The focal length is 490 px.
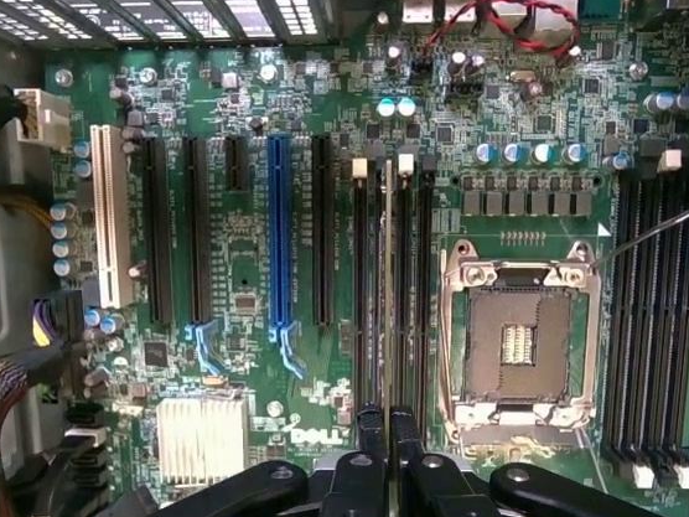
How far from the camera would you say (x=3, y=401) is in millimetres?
171

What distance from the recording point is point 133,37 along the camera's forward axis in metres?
0.22

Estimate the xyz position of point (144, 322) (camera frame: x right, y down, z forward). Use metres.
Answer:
(-0.102, 0.033, 0.246)

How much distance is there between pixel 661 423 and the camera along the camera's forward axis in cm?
23.6

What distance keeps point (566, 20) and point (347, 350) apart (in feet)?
0.56

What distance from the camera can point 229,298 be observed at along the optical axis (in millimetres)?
243

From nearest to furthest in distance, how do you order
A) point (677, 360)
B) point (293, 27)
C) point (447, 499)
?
point (447, 499)
point (293, 27)
point (677, 360)

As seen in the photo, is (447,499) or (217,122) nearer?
(447,499)

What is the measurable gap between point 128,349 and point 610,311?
24.1 centimetres

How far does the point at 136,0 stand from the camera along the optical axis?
187 mm

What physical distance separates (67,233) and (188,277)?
0.06 metres

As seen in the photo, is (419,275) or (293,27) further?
(419,275)

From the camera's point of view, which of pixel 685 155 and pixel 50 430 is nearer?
pixel 685 155

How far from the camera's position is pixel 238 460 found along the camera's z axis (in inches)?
9.60

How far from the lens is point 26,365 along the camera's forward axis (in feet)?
0.59

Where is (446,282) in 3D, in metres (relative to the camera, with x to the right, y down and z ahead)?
(0.049, 0.011, 0.234)

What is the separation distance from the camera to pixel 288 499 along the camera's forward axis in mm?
95

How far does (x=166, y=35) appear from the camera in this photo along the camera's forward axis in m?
0.22

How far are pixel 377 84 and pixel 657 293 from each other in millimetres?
165

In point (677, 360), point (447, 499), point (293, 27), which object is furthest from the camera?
point (677, 360)

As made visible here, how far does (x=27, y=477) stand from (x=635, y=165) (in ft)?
1.10

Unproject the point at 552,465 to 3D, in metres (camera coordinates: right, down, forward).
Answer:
(0.105, 0.105, 0.242)

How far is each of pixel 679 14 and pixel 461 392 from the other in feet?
0.62
